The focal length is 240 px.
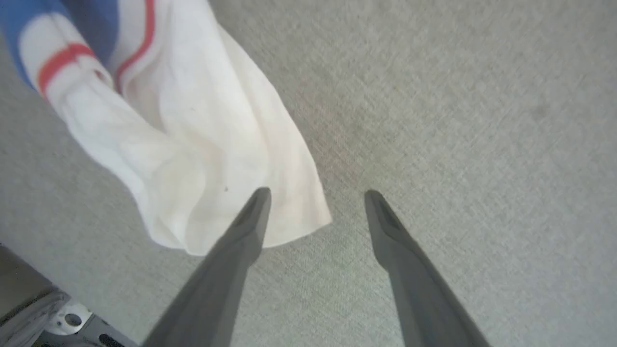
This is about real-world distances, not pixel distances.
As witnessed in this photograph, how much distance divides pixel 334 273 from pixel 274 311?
3.8cm

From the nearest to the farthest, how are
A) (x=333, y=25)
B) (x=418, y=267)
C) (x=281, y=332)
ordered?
(x=418, y=267), (x=333, y=25), (x=281, y=332)

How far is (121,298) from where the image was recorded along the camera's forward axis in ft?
0.428

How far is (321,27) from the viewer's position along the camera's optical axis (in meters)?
0.106

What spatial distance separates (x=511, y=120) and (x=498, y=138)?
0.037ft

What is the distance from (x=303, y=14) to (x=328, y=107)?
0.042 metres

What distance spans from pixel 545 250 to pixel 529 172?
0.050 meters

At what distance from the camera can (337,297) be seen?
126 mm

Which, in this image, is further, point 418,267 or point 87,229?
point 87,229

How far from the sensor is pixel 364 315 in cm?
12.9

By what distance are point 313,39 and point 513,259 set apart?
0.159 metres

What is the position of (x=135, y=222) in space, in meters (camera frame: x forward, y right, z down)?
(0.124, -0.091, 0.027)

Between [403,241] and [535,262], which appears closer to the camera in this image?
[403,241]

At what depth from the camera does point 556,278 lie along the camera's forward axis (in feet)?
0.446

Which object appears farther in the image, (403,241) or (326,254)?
(326,254)

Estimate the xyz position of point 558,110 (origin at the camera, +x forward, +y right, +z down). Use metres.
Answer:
(0.122, 0.135, -0.033)

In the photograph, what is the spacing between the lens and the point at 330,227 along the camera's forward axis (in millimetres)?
121

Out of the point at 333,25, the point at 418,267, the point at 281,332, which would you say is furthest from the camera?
the point at 281,332

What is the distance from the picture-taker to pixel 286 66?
0.107 metres

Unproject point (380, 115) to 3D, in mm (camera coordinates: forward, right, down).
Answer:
(113, 34, -27)

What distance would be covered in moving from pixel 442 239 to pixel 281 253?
3.34 inches

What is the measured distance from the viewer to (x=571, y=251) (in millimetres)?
134

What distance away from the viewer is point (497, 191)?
0.124m
